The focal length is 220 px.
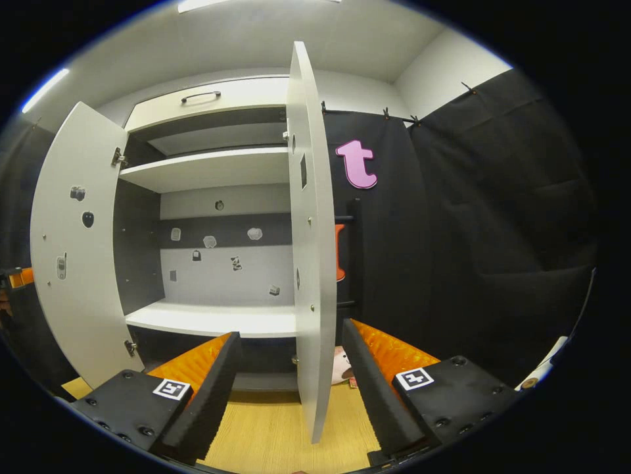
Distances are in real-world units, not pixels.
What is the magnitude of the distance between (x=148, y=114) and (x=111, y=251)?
18.77 inches

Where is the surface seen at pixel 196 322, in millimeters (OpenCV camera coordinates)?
(-301, 254, 439)

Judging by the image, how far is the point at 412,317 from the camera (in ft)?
3.015

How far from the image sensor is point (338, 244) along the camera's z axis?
930 millimetres

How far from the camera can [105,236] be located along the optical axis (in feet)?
1.077

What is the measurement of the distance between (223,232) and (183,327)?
41.6 cm

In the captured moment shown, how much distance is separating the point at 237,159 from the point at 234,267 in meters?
0.440

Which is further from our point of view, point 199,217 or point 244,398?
point 199,217

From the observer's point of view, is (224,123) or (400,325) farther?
(400,325)

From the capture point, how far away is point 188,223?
68.5cm

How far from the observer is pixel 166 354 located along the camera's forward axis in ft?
1.545

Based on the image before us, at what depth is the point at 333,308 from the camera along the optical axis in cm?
18.3

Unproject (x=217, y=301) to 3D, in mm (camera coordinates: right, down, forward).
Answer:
(-345, 266, 667)

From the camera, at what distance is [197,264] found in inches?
26.93

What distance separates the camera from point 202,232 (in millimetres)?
693

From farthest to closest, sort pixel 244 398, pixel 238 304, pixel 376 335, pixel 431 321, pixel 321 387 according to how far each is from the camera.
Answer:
pixel 431 321 → pixel 238 304 → pixel 244 398 → pixel 321 387 → pixel 376 335

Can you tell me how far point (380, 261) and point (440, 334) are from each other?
1.802ft

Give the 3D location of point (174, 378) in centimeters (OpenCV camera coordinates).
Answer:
(-6.6, 8.0, 6.3)

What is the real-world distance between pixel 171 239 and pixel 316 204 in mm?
731

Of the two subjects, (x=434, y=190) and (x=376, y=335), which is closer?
(x=376, y=335)

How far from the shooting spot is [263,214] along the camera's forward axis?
2.405 ft

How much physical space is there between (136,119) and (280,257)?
749mm

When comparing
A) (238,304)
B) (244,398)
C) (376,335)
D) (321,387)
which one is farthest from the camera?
(238,304)
